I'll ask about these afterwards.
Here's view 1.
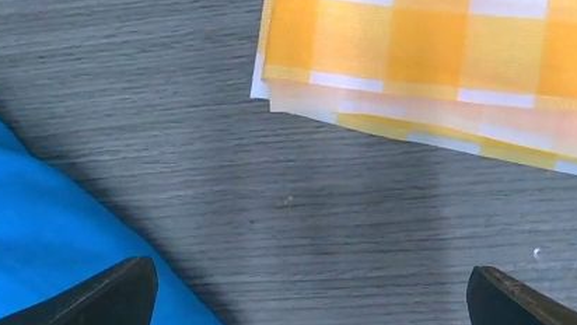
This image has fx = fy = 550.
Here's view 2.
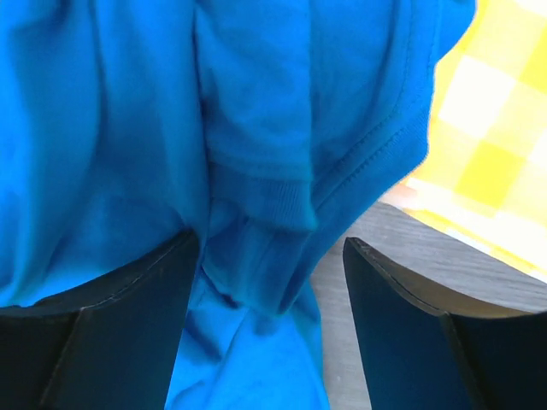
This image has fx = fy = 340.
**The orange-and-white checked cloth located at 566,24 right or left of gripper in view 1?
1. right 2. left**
1.

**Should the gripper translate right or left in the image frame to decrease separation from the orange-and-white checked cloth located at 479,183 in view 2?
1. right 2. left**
1.

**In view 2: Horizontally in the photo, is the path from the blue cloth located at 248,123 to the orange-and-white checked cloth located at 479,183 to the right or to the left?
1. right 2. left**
1.

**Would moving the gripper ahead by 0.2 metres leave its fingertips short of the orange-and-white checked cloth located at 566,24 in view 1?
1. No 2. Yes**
1.

